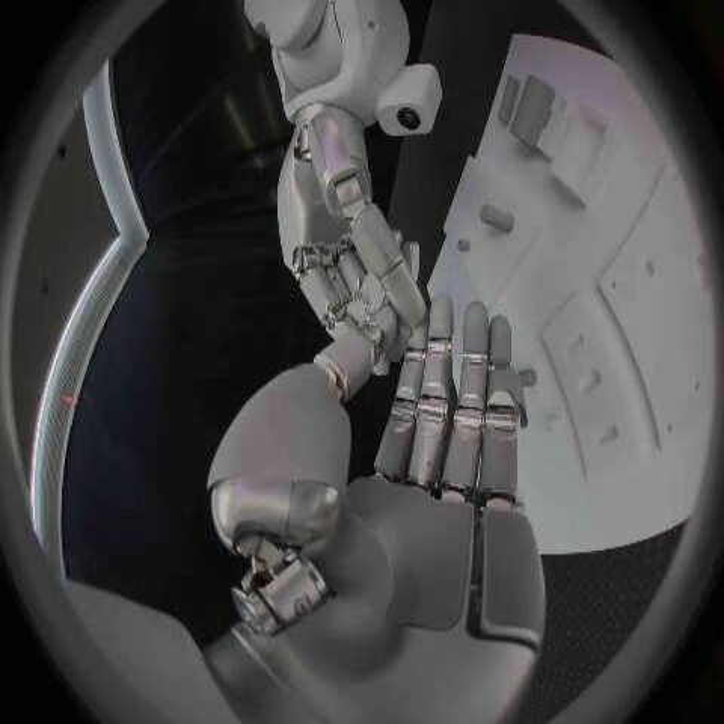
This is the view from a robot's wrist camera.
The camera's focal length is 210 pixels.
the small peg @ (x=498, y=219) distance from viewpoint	0.156m.
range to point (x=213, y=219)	1.008m.
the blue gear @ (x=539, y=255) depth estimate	Not visible.
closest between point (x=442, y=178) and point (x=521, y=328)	Point (x=521, y=328).
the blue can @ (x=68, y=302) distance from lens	Not in frame.
